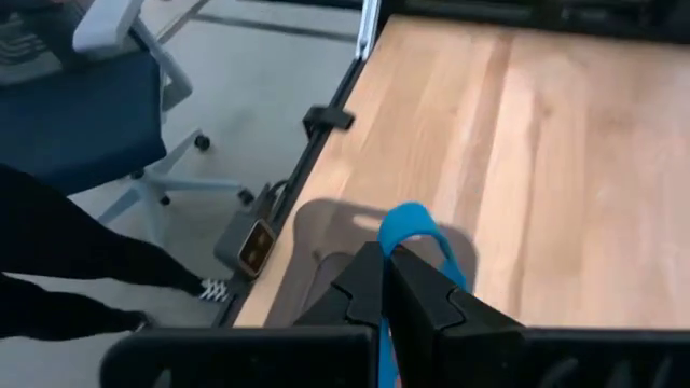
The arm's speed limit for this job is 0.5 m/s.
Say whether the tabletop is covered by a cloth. No, it's bare wood.
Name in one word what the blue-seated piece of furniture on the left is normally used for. Sitting
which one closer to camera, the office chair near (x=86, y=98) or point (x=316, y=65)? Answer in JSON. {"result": "office chair near (x=86, y=98)"}
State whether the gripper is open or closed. The gripper is closed, with its fingertips together around a blue strip.
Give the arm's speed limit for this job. 0.5 m/s
